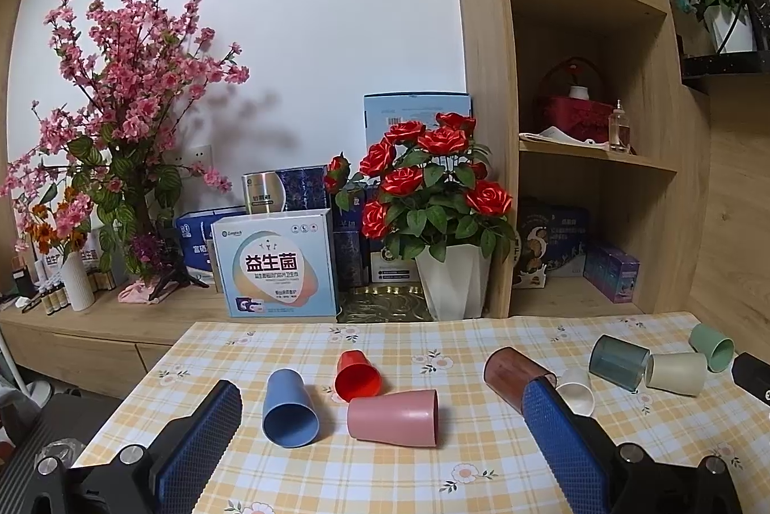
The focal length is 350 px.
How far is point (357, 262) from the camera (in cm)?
90.7
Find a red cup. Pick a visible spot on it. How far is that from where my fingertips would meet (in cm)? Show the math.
Where the fingertips would meet: pixel (380, 371), depth ≈ 13.1 cm
Red cup: pixel (358, 378), depth ≈ 49.5 cm
Ahead = object depth - fingertip depth = 49.5 - 13.1 = 36.4 cm
Right of the fingertips ≈ -3.2 cm
Down from the fingertips ≈ 10.8 cm
Distance = √(ahead² + right² + down²) = √(36.4² + (-3.2)² + 10.8²) = 38.1 cm
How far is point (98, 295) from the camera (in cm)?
97.8
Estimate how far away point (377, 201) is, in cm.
62.6
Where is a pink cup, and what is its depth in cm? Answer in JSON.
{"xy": [403, 419], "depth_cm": 37.6}
